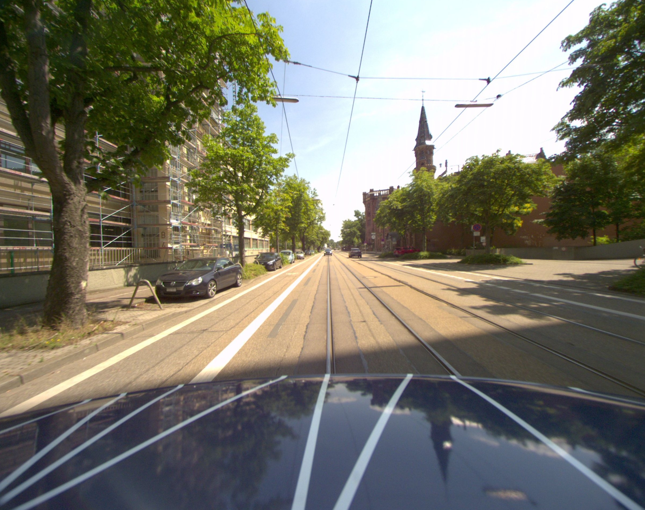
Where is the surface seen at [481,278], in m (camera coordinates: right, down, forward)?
(7.78, 1.14, 11.73)

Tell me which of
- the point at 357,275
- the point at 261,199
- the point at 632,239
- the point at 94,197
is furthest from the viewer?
the point at 632,239

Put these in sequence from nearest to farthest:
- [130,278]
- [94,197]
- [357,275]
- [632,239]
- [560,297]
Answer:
[94,197], [560,297], [130,278], [357,275], [632,239]

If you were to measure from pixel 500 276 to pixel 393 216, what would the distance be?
64.1 feet

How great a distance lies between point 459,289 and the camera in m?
8.99

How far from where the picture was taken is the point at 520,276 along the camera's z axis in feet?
38.6

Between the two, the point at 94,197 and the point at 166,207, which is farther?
the point at 166,207

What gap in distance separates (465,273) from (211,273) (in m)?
13.3

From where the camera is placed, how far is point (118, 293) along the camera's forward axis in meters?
10.2

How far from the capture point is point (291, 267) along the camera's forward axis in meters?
23.9

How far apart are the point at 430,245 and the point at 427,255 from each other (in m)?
12.6

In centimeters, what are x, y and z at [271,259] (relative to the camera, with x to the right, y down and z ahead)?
(-395, 39, 1919)

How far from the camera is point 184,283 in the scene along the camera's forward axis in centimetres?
805

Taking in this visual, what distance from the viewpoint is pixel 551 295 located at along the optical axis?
24.3 feet

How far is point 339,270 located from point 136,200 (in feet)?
64.6

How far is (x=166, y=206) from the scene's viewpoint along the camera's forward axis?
22.4 m

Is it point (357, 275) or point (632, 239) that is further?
point (632, 239)

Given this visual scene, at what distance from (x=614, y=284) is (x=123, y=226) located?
29159 mm

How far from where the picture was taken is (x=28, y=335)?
472 cm

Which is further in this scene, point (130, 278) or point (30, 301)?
point (130, 278)

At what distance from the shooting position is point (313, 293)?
30.7ft

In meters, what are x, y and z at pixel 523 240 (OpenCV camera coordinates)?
(29.30, -2.17, 34.73)

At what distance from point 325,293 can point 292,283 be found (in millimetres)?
3504
